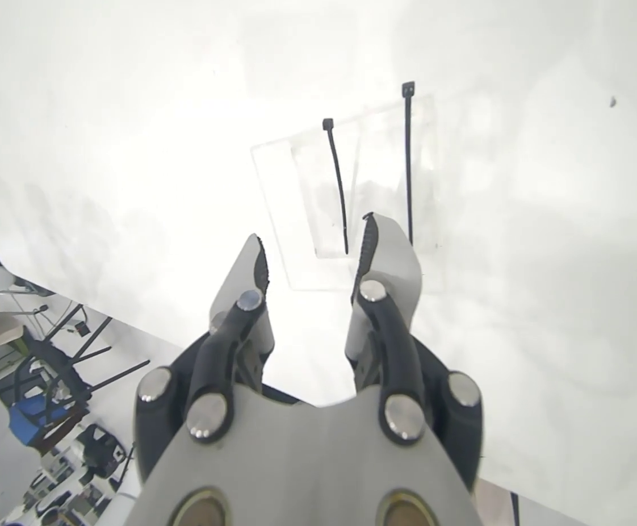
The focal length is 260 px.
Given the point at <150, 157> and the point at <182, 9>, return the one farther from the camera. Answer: The point at <150, 157>
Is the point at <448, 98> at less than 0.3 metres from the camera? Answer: Yes
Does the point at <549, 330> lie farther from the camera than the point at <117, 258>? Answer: No
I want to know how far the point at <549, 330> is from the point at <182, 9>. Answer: About 0.303 metres
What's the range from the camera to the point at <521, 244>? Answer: About 0.136 metres
